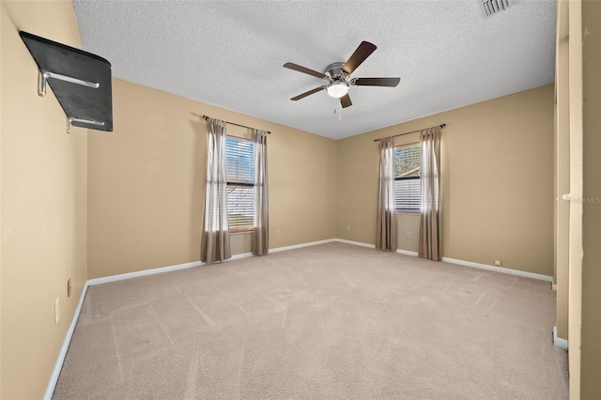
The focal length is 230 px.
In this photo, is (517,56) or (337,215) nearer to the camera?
(517,56)

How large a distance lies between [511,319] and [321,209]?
414 centimetres

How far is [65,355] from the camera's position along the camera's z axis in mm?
1613

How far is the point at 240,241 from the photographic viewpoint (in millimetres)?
4410

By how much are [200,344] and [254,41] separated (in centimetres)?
280

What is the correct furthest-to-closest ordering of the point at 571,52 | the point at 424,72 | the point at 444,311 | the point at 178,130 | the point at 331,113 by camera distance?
the point at 331,113
the point at 178,130
the point at 424,72
the point at 444,311
the point at 571,52

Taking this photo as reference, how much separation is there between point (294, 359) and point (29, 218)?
165 centimetres

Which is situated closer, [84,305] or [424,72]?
[84,305]

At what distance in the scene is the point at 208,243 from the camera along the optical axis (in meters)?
3.85

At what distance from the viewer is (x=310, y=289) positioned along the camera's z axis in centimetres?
283

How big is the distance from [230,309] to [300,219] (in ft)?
10.8

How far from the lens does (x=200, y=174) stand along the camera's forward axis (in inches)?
153

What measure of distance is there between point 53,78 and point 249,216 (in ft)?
11.3

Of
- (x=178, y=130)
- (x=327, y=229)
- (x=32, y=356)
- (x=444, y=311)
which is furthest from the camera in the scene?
(x=327, y=229)

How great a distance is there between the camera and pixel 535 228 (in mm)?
3314

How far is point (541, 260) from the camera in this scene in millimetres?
3258

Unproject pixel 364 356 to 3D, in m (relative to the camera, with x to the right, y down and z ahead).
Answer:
(0.45, 1.10, 1.63)

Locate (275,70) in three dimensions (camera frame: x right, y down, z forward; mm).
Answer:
(-313, -1622, 2914)

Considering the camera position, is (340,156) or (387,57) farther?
(340,156)

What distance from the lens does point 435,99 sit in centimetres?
370

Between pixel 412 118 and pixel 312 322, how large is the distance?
430 cm

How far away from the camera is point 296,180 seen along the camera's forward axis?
539cm

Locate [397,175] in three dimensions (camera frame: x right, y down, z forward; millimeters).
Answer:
(2055, -526, 4906)
